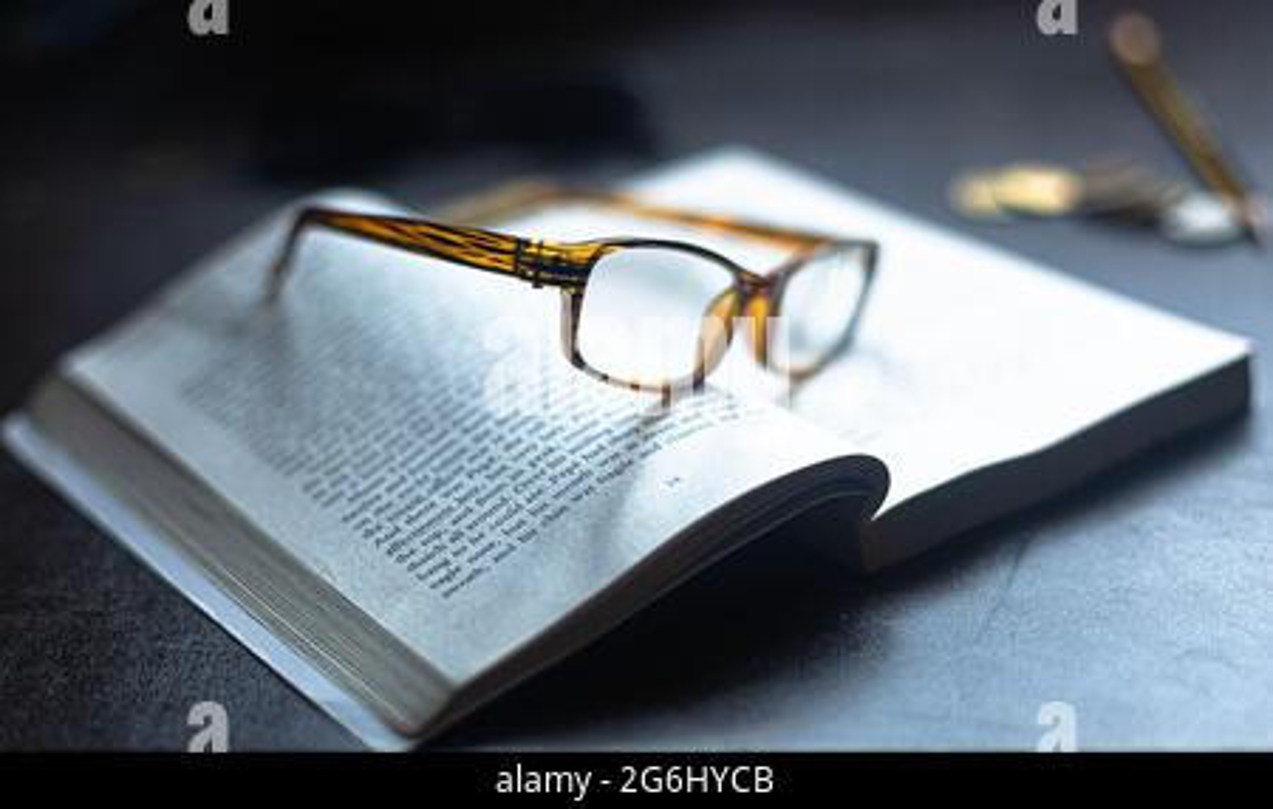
(1) So how far is the eyeglasses located at (646, 287) from the tortoiseshell glasses frame located at (586, 253)? I need it in inches. Format: JSON
Solution: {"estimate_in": 2.9}
(2) What's the camera's distance to the surface at (807, 632)? I need it in inches. Format: JSON
Solution: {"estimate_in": 25.2}
(3) Could you estimate how far the glasses lens located at (654, 315) is from the camera? I need it in inches. Format: JSON
Solution: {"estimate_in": 28.6}
(4) Is the surface at (1158, 210) nearer the camera than the tortoiseshell glasses frame located at (586, 253) is? Format: JSON
Solution: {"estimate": false}
(5) Distance of the glasses temple arm located at (445, 247) from the lens? I need it in inches. Format: JSON
Solution: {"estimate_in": 27.3}
(6) How far away does the eyeglasses located at (646, 287) sit from the point where this was shot? I need it in inches. Format: JSON
Solution: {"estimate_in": 29.2}
